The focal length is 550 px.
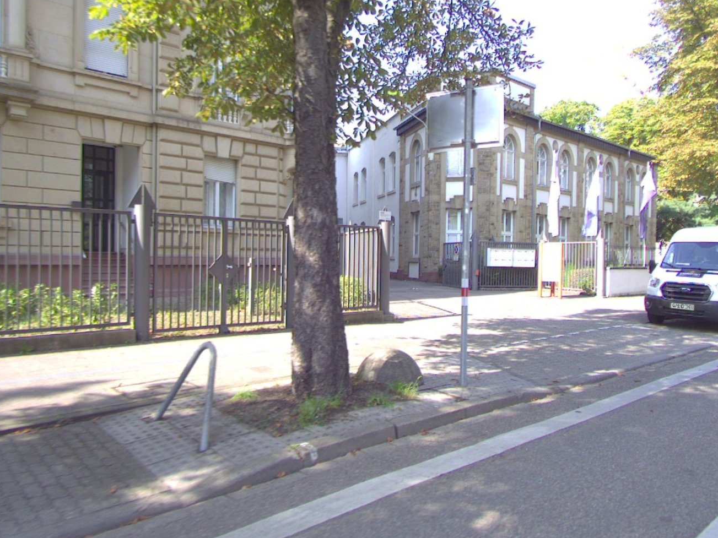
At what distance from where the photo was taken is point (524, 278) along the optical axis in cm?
2211

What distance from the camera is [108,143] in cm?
1356

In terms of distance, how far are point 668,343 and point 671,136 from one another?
10.6m

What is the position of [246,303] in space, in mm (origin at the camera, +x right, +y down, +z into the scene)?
(-2026, 588, 9644)

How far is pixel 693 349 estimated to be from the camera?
1016 centimetres

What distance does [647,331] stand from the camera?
39.3 ft

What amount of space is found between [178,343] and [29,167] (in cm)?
732

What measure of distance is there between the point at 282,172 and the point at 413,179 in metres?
12.6

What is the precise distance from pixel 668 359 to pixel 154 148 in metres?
12.4

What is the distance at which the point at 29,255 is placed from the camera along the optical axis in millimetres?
12136

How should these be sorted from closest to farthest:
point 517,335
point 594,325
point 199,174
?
1. point 517,335
2. point 594,325
3. point 199,174

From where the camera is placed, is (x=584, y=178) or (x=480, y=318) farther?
(x=584, y=178)

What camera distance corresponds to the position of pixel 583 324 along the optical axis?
1251cm

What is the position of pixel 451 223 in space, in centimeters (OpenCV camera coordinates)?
(434, -207, 2638)

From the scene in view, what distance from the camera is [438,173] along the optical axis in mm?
25650

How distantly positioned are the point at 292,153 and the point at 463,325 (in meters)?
8.33

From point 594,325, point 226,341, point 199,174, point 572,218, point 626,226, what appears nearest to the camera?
point 226,341

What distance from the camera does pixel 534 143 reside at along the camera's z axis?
90.4 ft

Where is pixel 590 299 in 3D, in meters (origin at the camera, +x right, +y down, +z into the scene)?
(7.33, 0.94, 18.08)

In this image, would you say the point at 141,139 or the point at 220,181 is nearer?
the point at 141,139

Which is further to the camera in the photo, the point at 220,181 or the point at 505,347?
the point at 220,181

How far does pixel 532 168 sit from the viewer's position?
2761 cm

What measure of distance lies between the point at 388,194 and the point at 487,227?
833 centimetres
